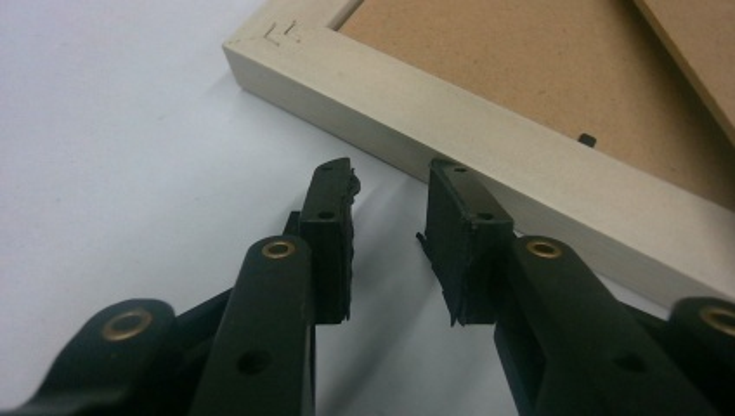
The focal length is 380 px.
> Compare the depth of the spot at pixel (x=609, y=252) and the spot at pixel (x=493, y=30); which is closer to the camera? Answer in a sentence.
The spot at pixel (x=609, y=252) is the nearer one.
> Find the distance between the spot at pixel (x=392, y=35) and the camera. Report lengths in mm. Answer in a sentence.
It's roughly 131 millimeters from the lens.
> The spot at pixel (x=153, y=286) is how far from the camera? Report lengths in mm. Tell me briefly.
Approximately 103 millimeters.
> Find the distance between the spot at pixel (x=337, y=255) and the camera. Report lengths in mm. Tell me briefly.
75 millimeters.
